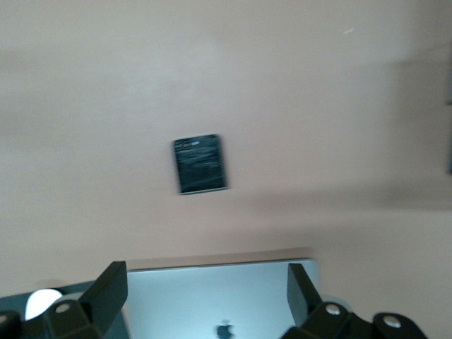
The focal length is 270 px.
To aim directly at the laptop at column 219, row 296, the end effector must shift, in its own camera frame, down.
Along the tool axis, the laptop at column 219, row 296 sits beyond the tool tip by 253 mm.
